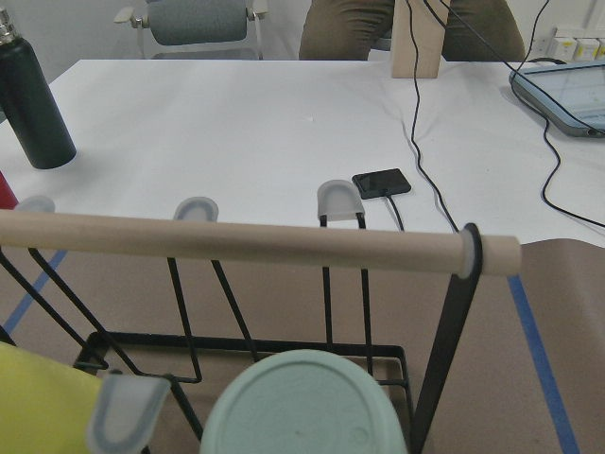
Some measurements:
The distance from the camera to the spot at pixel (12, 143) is 762 mm.
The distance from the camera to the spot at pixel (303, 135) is 746 mm.
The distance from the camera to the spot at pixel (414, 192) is 622 mm.
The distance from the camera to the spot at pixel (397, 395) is 290 mm.
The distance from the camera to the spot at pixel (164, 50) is 2052 mm.
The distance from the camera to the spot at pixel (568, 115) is 719 mm.
